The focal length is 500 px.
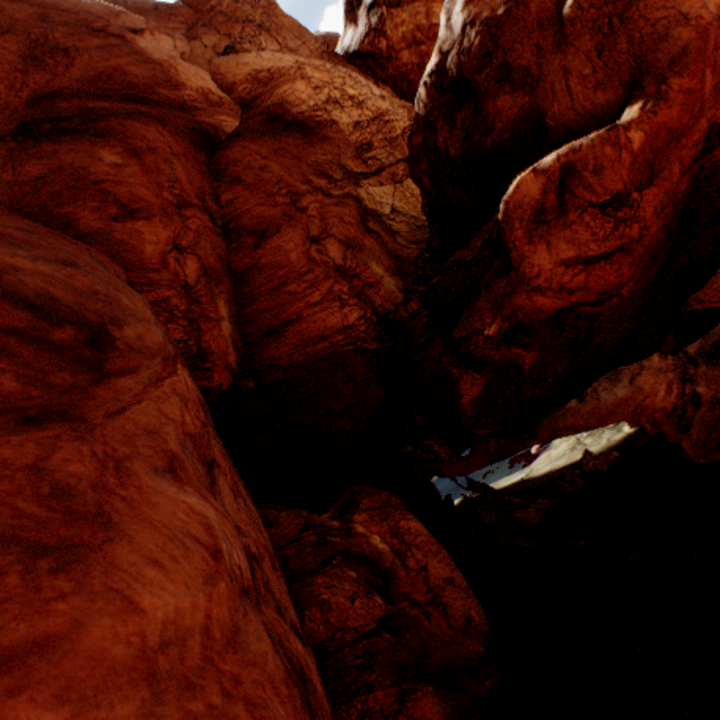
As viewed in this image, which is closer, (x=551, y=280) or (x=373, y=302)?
(x=551, y=280)

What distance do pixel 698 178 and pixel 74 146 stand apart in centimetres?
1774

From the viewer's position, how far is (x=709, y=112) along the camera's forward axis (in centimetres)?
1160

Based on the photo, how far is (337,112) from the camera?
69.2 ft

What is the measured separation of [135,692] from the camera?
618 cm

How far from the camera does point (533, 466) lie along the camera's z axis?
47.9 meters

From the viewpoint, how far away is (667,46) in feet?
32.6

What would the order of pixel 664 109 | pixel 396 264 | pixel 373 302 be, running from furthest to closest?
pixel 396 264
pixel 373 302
pixel 664 109

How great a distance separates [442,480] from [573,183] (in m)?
48.5

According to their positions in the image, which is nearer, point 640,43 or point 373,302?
point 640,43

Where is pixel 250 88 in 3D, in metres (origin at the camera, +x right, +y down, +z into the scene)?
(-4.46, -11.03, 20.26)

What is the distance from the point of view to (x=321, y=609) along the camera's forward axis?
1295 cm

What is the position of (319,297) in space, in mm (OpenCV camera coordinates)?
(-1410, -2157, 17409)

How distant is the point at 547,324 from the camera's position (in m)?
13.1

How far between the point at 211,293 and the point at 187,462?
8.11 m

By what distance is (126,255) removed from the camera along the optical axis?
49.1 feet

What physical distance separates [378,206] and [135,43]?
37.1 ft

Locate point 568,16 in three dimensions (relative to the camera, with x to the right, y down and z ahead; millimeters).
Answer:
(4662, -7710, 11311)

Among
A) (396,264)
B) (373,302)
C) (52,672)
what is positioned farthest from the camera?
(396,264)

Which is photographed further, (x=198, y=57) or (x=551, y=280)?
(x=198, y=57)

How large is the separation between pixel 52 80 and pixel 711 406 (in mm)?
23821

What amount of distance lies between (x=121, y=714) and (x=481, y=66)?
15.4 metres

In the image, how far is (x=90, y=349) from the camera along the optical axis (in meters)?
9.74
